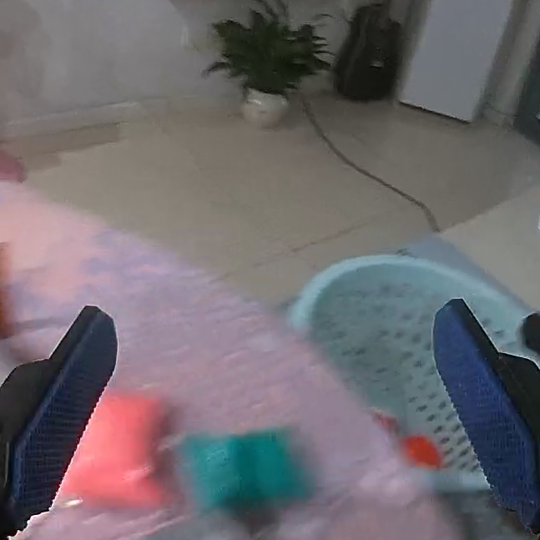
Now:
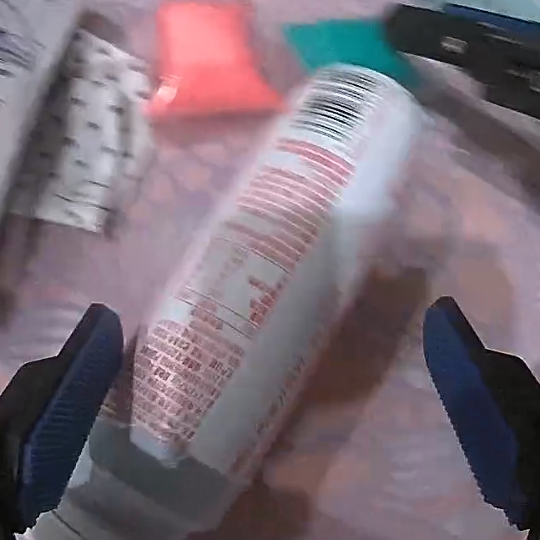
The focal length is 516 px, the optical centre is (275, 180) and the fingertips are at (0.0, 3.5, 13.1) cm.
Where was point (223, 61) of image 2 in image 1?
[113, 461]
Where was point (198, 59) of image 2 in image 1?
[92, 456]
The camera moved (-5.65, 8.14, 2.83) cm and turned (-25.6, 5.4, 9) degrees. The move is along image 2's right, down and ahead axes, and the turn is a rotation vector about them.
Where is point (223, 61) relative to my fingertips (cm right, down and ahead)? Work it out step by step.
Same point in image 1: (113, 461)
Lens distortion: too large to triangulate
Estimated depth ≈ 18.3 cm
Right of the camera = (x - centre x) * depth / focal length = (223 - 275) * 18.3 / 516 = -1.8 cm
Down from the camera = (y - centre y) * depth / focal length = (61 - 180) * 18.3 / 516 = -4.2 cm
From the fingertips = (right, down, depth) - fingertips = (-1.8, -4.2, 18.3) - (0.0, 3.5, 13.1) = (-1.8, -7.7, 5.2) cm
If I closed now, would that point be between the fingertips? no
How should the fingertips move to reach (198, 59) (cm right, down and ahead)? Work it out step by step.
Same point in image 1: (92, 456)
Lens distortion: too large to triangulate
Estimated depth ≈ 18.1 cm
Right of the camera ≈ -2.8 cm
Down from the camera ≈ -4.4 cm
From the fingertips = (right, down, depth) - fingertips = (-2.8, -4.4, 18.1) - (0.0, 3.5, 13.1) = (-2.8, -7.9, 5.0) cm
If I closed now, would that point be between the fingertips? no
